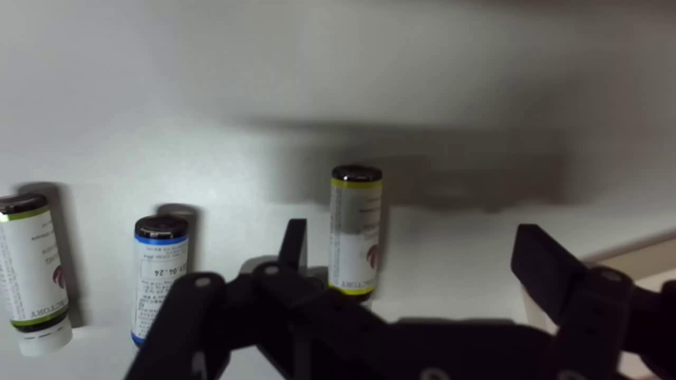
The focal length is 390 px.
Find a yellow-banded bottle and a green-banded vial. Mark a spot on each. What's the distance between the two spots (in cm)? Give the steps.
Yellow-banded bottle: at (355, 233), depth ≈ 17.4 cm
Green-banded vial: at (31, 264), depth ≈ 18.1 cm
Offset across the image ≈ 15.1 cm
Depth offset = 18.1 − 17.4 = 0.7 cm
Distance = √(offset across the image² + depth offset²) = √(15.1² + 0.7²) = 15.1 cm
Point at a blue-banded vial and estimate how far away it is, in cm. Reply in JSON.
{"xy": [159, 269], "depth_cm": 18.1}
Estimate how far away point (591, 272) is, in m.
0.12
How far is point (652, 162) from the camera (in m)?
0.19
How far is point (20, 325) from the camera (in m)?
0.18
